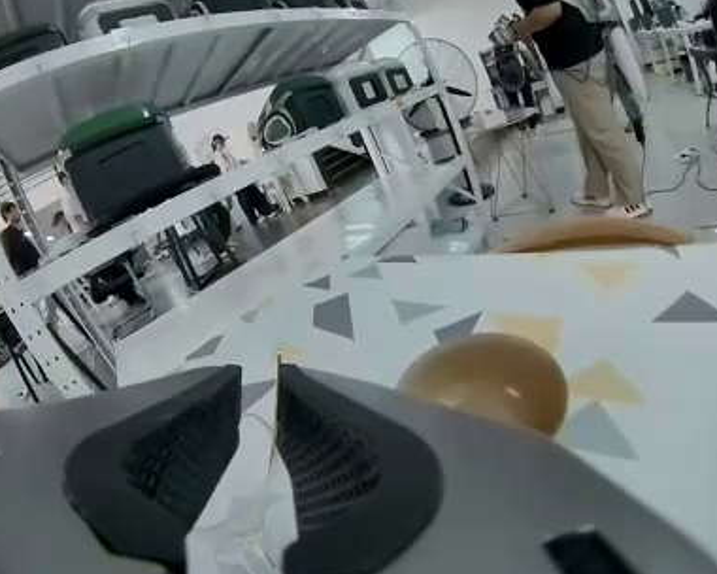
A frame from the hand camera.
Input: How far back from the lens is the point at (457,168)? Give it in cm.
Output: roughly 147.4 centimeters
Input: Work out whether the point at (99,342) or the point at (487,321) is the more distant one.
Output: the point at (99,342)
Input: Depth estimate for the point at (348,293), please. Give it in cm.
Output: roughly 47.4 centimeters
Input: If I'm looking through this camera, how far away is the point at (316,146)? Give it in cm.
Output: roughly 75.1 centimeters
Input: need distance the point at (99,342) to the point at (316,146)
Give it in cm.
Output: roughly 105.3 centimeters
Input: Checking: how far is the point at (378,185) from my camera right now? Give it in cm.
Output: roughly 170.1 centimeters
Input: What's the depth to the point at (457,229)? Give it in cm.
Output: roughly 177.9 centimeters
